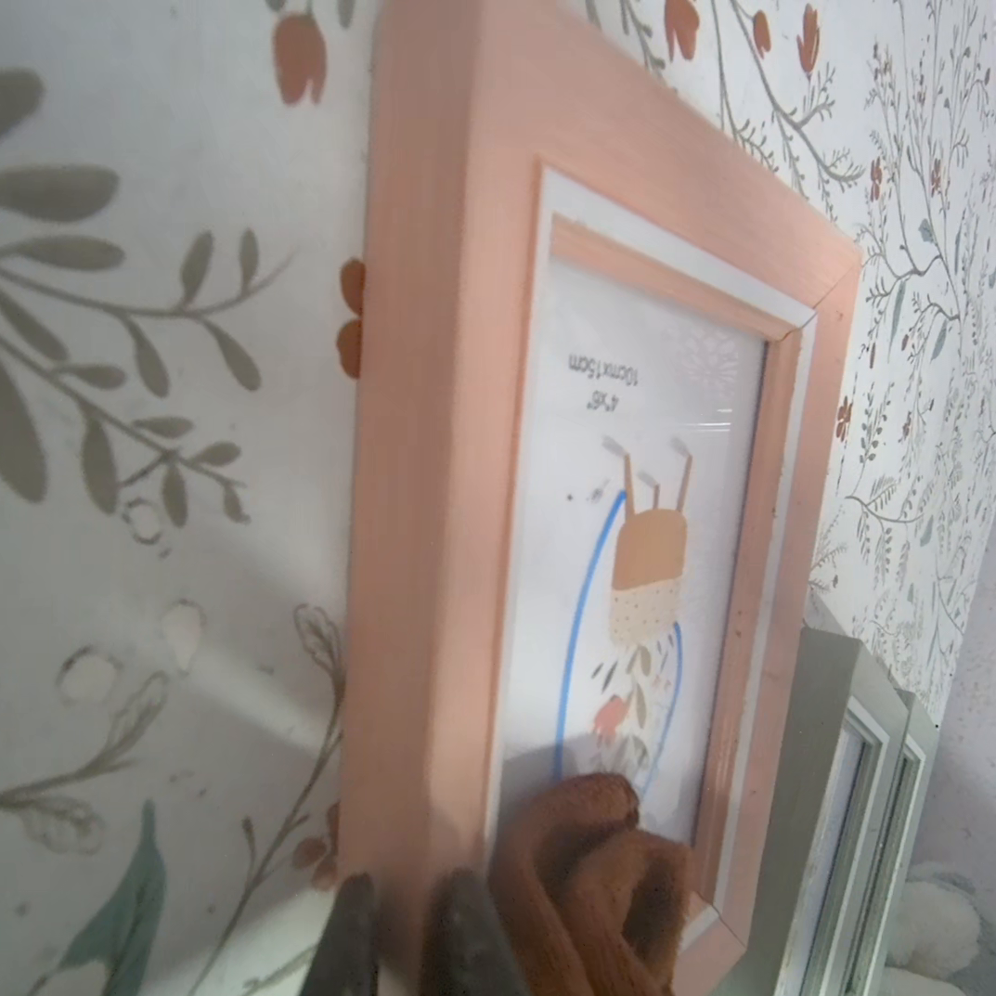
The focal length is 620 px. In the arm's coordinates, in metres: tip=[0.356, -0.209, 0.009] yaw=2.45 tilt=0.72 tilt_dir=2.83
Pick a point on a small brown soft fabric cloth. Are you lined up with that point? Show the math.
Small brown soft fabric cloth: at (588, 879)
Where the gripper would land if lowered vertically: (371, 852)
Error right in the picture ≈ 0.033 m
Error up in the picture ≈ -0.010 m
Picture right, in the arm's axes = (cos(yaw), sin(yaw)) = (cos(2.45), sin(2.45)) = (-0.770, 0.638)
Picture up, in the arm's axes = (-sin(yaw), cos(yaw)) = (-0.638, -0.770)
Move = error right × picture right + error up × picture up = 0.033 × (-0.770, 0.638) + (-0.010) × (-0.638, -0.770) = (-0.019, 0.029) m
Target = tip + move = (0.356, -0.209) + (-0.019, 0.029) = (0.337, -0.180) m
Length of the move = √((-0.019)² + 0.029²) = 0.035 m
Lined up (within 0.02 m)? 0.035 ≥ 0.02, so no
